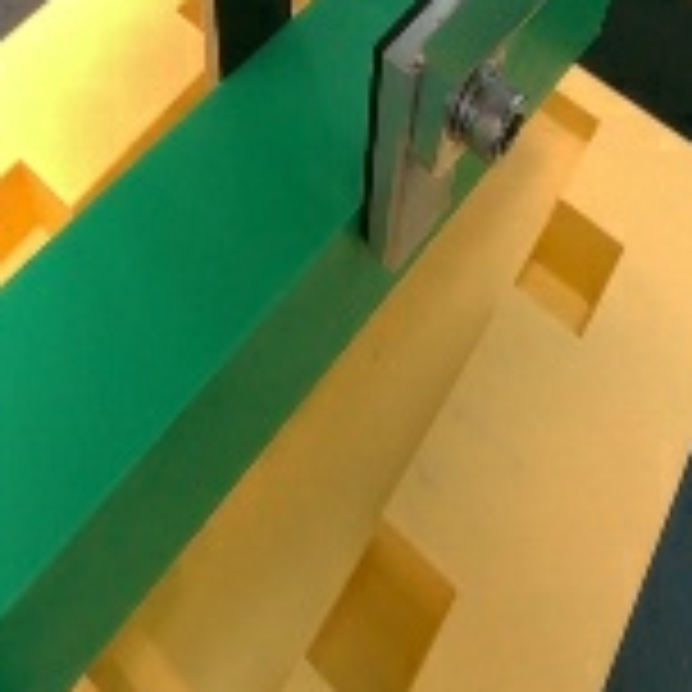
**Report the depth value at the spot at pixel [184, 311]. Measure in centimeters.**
11.8 cm.

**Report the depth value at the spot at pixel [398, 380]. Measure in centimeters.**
20.8 cm.

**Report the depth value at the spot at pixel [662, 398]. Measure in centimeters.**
20.5 cm.

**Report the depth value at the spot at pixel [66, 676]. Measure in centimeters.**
12.0 cm.

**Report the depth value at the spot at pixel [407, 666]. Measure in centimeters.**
19.1 cm.

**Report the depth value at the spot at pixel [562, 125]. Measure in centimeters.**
25.7 cm.

